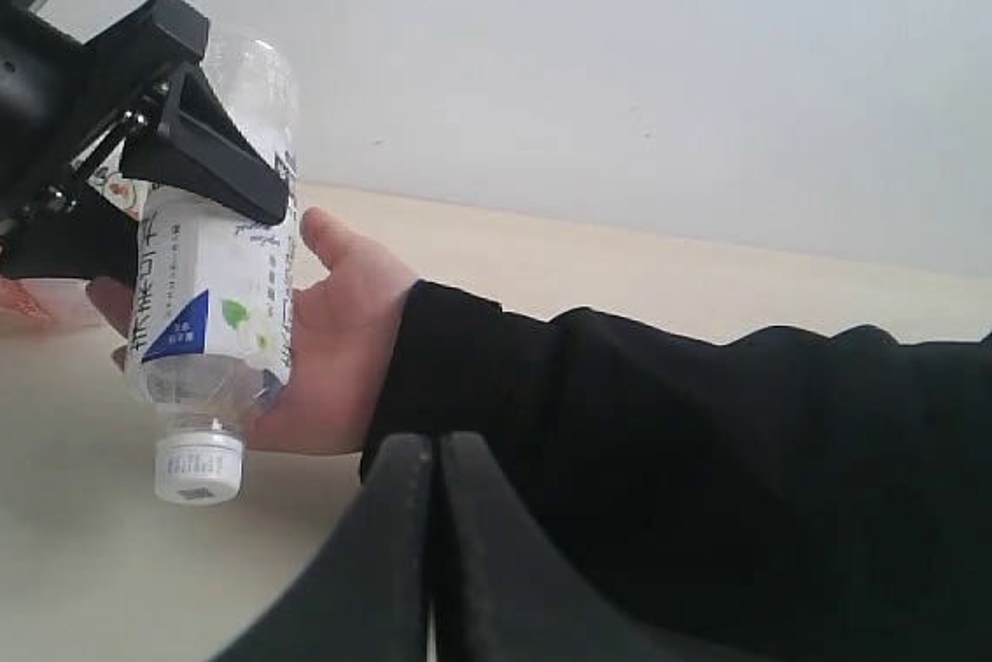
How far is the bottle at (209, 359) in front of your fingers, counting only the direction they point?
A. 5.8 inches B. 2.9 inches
A

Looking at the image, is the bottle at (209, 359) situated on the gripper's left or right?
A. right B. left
B

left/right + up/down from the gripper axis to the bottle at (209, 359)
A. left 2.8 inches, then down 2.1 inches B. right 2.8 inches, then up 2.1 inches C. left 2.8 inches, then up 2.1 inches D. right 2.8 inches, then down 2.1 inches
A

